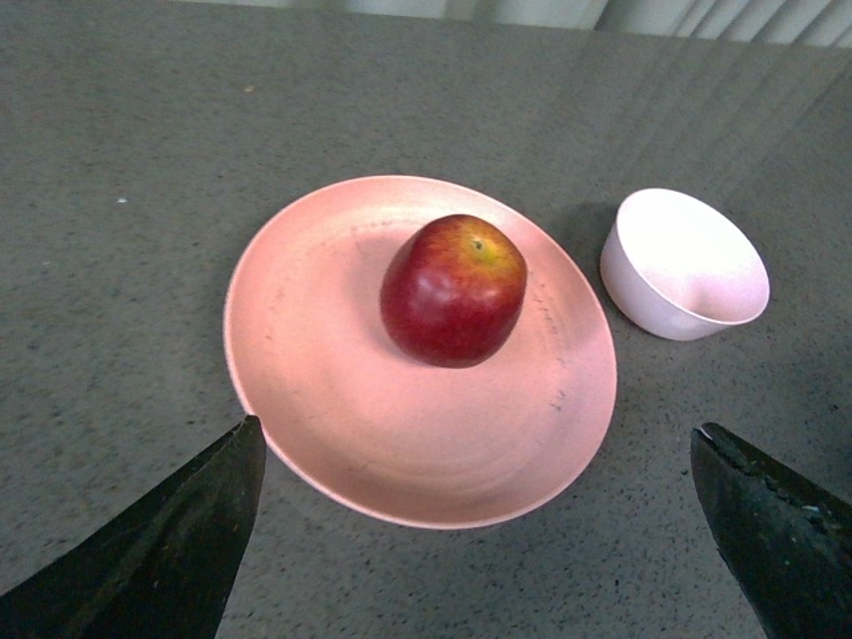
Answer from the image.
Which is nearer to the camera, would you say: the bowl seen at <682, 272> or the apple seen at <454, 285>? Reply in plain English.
Looking at the bowl seen at <682, 272> and the apple seen at <454, 285>, the camera sits closer to the apple.

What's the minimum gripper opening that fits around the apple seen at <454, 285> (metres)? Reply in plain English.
The apple seen at <454, 285> is roughly 0.073m across.

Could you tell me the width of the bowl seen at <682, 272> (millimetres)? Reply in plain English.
To grasp the bowl seen at <682, 272>, the gripper must open about 114mm.

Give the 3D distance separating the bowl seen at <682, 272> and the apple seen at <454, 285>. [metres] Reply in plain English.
Taking depth into account, the bowl seen at <682, 272> and the apple seen at <454, 285> are 0.247m apart.

